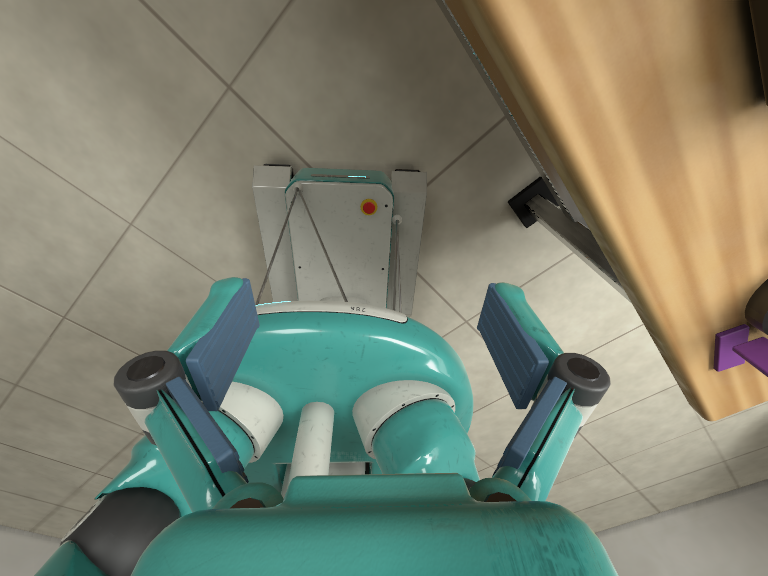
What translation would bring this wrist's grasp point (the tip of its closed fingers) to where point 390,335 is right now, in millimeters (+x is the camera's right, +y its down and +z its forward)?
(15, 61, 314)

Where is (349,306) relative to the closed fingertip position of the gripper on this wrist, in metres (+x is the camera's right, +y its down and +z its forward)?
(-0.046, 0.021, 0.336)

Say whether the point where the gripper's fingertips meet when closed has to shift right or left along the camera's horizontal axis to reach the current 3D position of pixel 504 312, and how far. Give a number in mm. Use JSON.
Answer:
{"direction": "right", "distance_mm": 50}

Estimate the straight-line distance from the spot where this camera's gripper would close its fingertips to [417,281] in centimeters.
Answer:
116.5

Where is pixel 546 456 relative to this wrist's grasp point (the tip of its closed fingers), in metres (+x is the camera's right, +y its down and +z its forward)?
(0.045, 0.034, -0.059)

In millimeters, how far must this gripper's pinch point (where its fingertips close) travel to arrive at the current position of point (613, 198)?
304

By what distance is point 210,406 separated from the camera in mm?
101

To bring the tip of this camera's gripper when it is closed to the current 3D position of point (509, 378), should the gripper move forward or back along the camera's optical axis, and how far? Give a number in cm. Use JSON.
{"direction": "back", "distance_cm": 2.2}

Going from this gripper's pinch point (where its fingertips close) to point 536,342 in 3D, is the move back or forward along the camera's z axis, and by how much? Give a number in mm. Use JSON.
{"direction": "back", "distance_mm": 33}

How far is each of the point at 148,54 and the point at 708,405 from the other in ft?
4.759

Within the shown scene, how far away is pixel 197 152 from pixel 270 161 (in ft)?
0.722

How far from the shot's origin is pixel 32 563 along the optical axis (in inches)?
92.49

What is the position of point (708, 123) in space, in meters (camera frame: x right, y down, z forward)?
(0.282, -0.143, 0.277)

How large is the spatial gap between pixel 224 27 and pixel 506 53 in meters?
0.912

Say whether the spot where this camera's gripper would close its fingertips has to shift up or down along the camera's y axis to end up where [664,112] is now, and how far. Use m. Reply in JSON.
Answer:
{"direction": "up", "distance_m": 0.156}

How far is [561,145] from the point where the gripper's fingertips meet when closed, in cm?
25.9

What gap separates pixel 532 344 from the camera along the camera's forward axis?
10.2cm

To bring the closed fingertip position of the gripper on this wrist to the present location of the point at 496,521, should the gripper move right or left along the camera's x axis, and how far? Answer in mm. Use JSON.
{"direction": "right", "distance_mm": 23}

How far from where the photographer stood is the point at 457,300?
1356 millimetres

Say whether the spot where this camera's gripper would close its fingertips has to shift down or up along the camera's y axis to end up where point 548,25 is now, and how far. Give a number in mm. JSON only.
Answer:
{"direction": "up", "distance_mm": 200}
